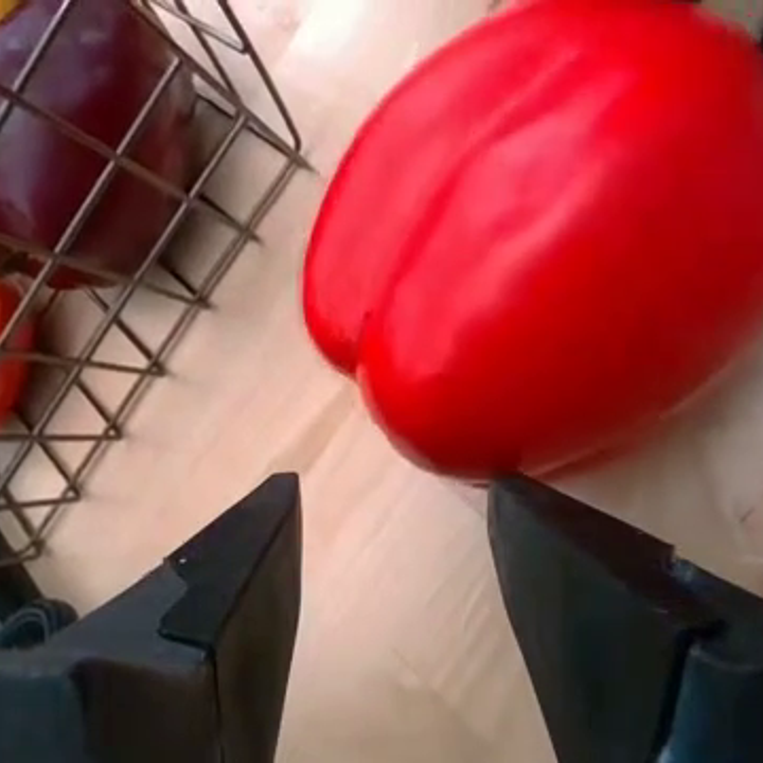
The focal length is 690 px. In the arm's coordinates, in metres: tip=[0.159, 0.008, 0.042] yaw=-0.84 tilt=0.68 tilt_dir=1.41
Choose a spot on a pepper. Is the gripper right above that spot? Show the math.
Pepper: pixel (577, 219)
Going straight down, the gripper lands at: (486, 506)
Error right in the image ≈ 0.032 m
Error up in the image ≈ 0.039 m
Image right, in the arm's axes = (cos(yaw), sin(yaw)) = (cos(-0.84), sin(-0.84)) = (0.667, -0.745)
Image up, in the arm's axes = (-sin(yaw), cos(yaw)) = (0.745, 0.667)
Move = error right × image right + error up × image up = 0.032 × (0.667, -0.745) + 0.039 × (0.745, 0.667) = (0.050, 0.002) m
Target = tip + move = (0.159, 0.008) + (0.050, 0.002) = (0.209, 0.010) m
Distance to move = √(0.050² + 0.002²) = 0.050 m
Lined up (within 0.02 m)? 0.050 ≥ 0.02, so no
